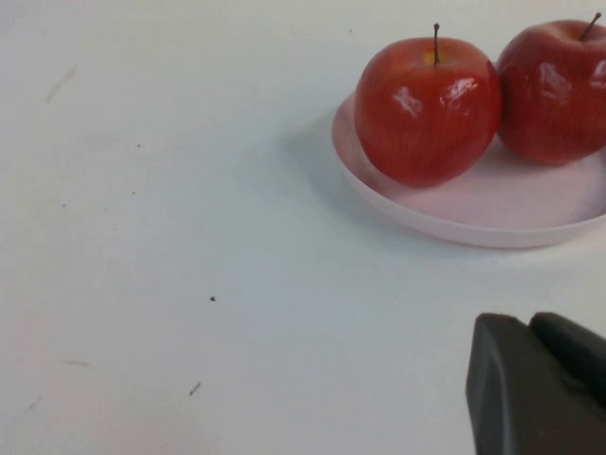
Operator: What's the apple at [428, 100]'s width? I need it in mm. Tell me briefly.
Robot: The apple at [428, 100] has a width of 79 mm.
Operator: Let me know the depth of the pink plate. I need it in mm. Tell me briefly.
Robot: The estimated depth of the pink plate from the camera is 327 mm.
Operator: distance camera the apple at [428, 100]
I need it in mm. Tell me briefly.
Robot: From the lens, the apple at [428, 100] is about 288 mm away.
